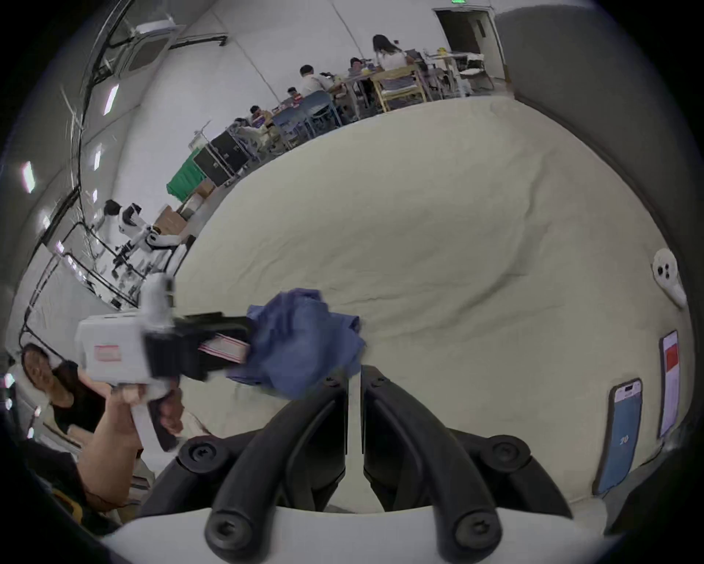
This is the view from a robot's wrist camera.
- Would you say point (321,206) is behind point (183,312), depth-wise, from the camera's view?
- No
- Would you say point (300,248) is behind point (491,398), depth-wise, from the camera's view?
- Yes
- Would you say point (457,295) is behind point (252,391), depth-wise, from the camera's view?
- No
- I'm wondering how far point (321,206) is from point (183,312).
- 64.3 cm
- From where this photo was taken, how far away is point (277,256)?
- 49.2 cm
- What's the straight distance from point (252,391) over to point (277,256)?
- 31.3 cm
- Could you tell me how far apart point (491,398) and point (300,248) really are?
- 45.0 cm
